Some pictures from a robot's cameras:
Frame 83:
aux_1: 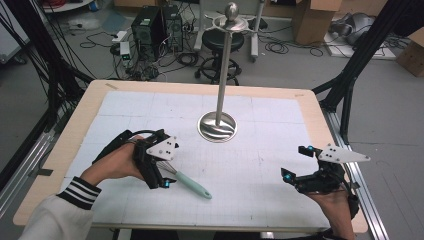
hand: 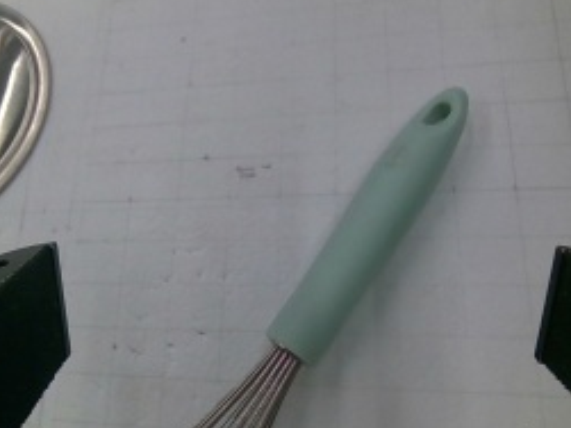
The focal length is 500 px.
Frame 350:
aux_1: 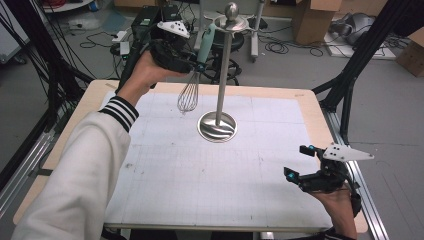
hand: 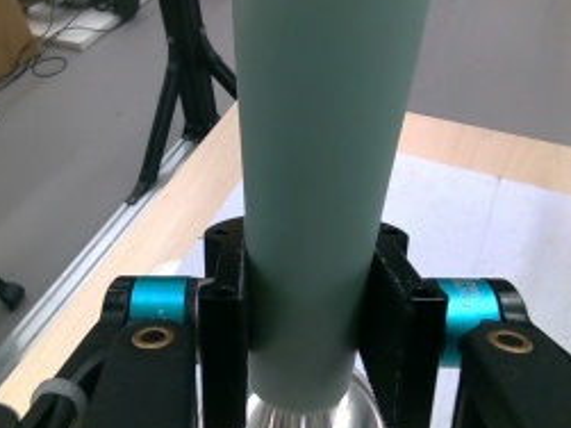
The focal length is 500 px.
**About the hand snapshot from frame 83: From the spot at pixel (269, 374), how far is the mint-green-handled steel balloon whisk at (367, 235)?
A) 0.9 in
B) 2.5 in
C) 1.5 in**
B

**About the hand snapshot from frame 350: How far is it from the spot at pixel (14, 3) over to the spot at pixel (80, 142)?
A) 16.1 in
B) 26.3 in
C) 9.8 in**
B

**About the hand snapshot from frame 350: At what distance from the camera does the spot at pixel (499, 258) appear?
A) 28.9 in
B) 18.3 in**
B

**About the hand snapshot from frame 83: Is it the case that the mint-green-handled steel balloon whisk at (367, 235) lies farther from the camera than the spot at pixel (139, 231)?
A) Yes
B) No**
B

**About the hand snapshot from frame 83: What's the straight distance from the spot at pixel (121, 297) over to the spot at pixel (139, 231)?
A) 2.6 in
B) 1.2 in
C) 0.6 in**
B

